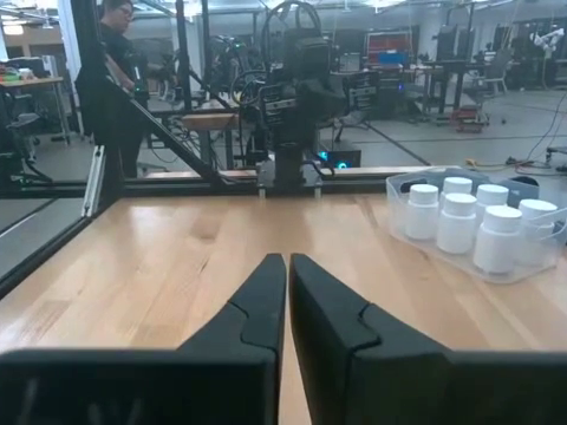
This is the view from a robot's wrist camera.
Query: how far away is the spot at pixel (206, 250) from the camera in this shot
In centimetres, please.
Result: 54.5 centimetres.
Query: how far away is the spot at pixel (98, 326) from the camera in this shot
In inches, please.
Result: 14.9 inches.
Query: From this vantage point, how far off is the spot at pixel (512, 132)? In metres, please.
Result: 4.347 metres.
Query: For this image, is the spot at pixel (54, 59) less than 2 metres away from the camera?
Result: No.
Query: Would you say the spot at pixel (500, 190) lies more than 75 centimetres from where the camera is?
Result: No.
